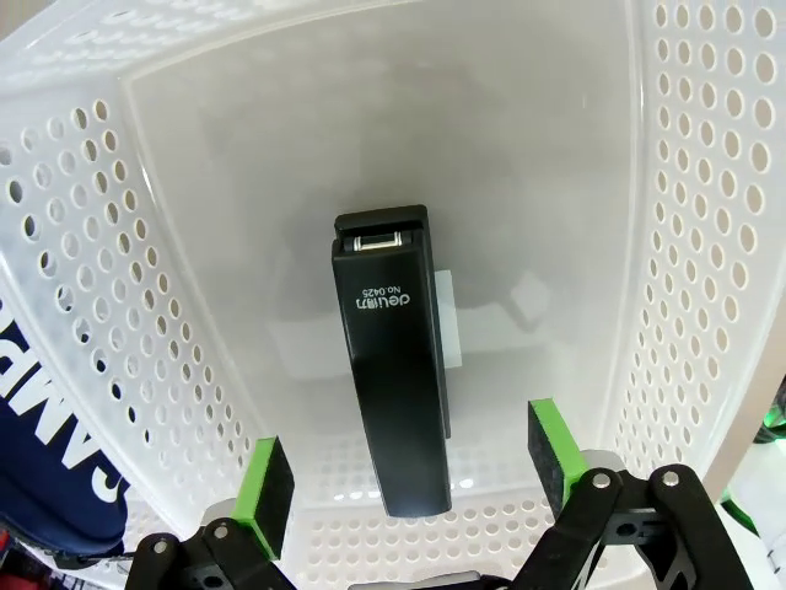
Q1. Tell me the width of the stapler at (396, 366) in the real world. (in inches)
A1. 1.1 in

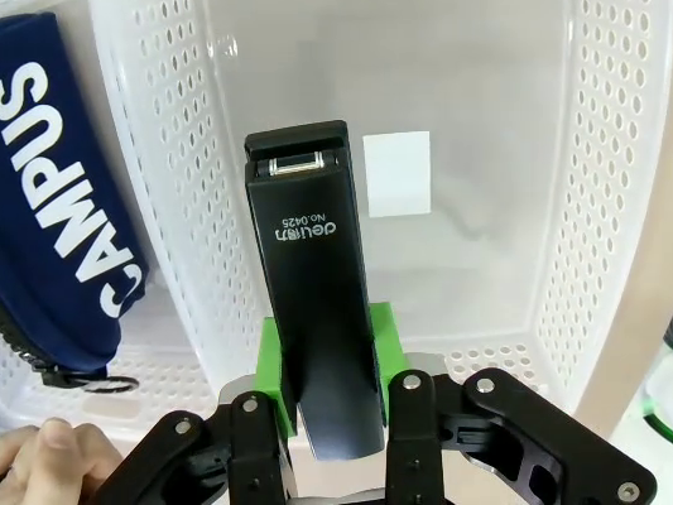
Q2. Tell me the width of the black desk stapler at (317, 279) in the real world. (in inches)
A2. 1.0 in

